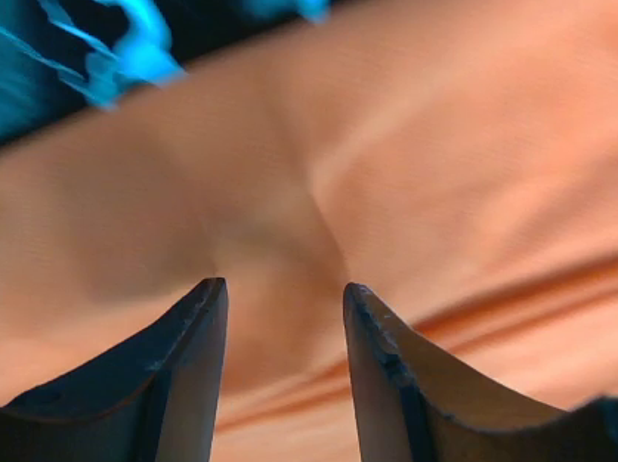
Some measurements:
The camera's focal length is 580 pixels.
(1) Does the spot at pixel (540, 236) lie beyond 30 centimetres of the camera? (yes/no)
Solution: No
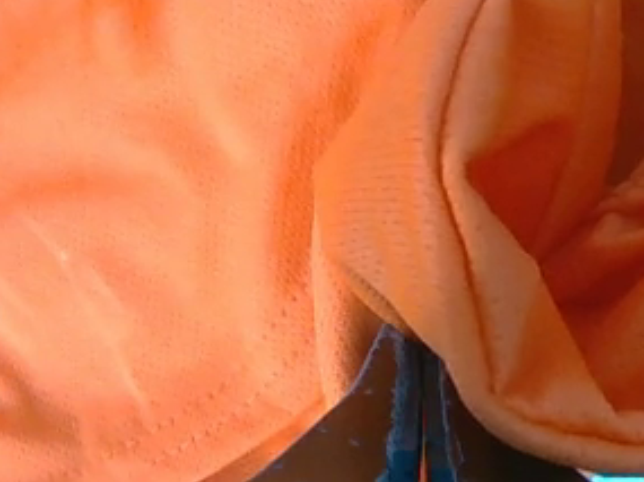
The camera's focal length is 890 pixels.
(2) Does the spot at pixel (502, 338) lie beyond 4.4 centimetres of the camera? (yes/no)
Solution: Yes
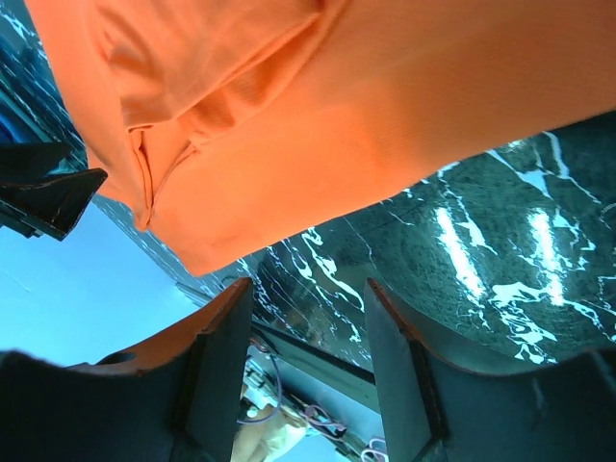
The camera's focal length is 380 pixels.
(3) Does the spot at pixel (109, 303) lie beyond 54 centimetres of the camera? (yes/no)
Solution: Yes
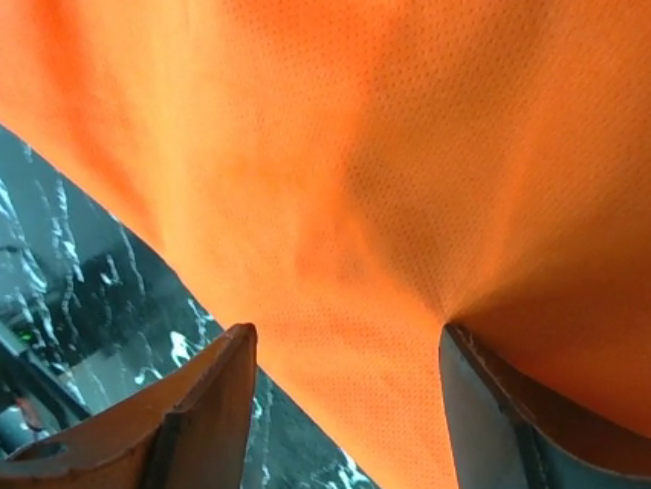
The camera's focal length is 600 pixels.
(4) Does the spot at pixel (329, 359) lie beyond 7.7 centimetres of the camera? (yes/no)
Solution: Yes
